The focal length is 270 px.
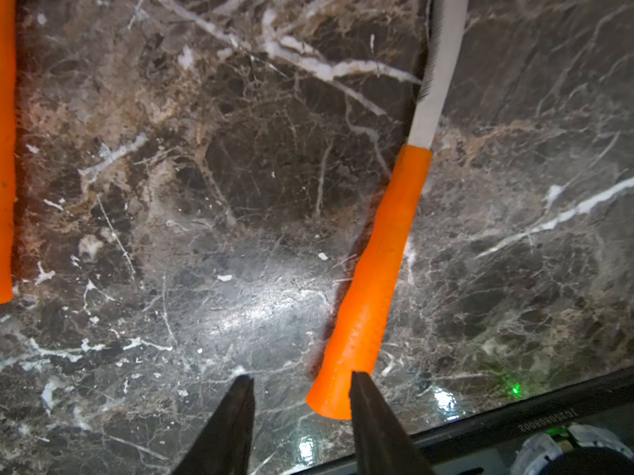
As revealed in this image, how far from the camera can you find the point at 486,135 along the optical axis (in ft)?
0.445

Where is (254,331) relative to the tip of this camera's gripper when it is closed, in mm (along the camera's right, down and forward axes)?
(-34, 3, 64)

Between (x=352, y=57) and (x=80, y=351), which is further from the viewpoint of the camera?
(x=80, y=351)

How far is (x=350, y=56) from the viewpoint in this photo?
12.4cm

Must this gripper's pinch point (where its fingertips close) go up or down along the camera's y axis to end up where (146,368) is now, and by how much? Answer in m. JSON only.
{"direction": "down", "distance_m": 0.028}

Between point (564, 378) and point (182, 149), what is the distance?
257mm

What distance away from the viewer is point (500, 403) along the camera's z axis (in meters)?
0.177

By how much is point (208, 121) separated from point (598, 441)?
273mm

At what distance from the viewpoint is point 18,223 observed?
13.8 cm

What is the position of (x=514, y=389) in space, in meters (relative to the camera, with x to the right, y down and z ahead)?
(0.124, 0.090, 0.175)

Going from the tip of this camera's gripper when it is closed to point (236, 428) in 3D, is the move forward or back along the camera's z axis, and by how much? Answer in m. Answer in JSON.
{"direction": "back", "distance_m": 0.024}

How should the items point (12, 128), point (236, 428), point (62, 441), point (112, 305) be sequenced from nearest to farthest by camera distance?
point (236, 428), point (12, 128), point (112, 305), point (62, 441)

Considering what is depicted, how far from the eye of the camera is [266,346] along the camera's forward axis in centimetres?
16.2

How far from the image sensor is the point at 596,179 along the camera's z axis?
0.143 metres

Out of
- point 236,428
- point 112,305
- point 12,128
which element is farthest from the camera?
point 112,305

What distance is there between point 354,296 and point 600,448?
0.542 feet

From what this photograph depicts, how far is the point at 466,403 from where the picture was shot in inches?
6.96

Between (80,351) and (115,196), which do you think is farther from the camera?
(80,351)

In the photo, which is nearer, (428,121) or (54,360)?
(428,121)

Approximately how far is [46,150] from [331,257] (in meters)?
0.158

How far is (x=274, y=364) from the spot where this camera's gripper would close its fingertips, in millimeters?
77

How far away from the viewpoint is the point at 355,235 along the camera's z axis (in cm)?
14.7

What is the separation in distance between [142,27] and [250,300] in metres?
0.137

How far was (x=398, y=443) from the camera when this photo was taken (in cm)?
6.4

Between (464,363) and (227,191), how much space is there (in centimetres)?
17.0

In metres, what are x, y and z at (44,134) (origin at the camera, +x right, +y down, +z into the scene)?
(-0.139, -0.049, 0.127)

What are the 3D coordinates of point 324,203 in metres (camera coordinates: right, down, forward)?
(0.004, -0.017, 0.141)
